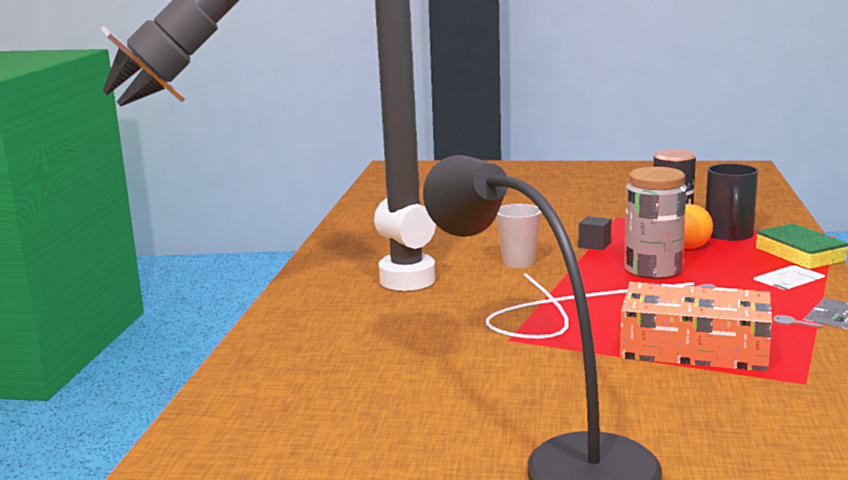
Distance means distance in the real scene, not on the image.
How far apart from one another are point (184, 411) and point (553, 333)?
1.498 ft

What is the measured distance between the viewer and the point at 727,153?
379.3 cm

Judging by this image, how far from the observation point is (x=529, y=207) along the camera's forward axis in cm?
149.2

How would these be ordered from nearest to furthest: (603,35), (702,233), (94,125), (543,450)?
(543,450) < (702,233) < (94,125) < (603,35)

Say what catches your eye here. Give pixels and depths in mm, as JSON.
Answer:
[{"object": "key", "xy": [792, 321], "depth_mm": 1238}]

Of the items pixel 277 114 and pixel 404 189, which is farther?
pixel 277 114

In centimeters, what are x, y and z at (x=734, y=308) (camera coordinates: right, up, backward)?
(35.5, -7.8, -113.5)

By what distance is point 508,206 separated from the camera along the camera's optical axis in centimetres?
149.6

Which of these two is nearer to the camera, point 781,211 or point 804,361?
point 804,361

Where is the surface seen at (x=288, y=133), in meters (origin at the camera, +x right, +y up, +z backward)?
(-0.515, 0.405, -3.773)

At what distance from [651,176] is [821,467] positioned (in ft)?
1.783

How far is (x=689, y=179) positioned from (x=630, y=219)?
0.239 meters

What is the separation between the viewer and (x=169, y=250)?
3.921 metres

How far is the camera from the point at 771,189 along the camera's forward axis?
5.963 feet

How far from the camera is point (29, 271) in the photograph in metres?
2.649

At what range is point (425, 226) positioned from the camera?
1382 millimetres

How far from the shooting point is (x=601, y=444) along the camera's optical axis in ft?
3.102

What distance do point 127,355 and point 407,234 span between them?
1914 millimetres
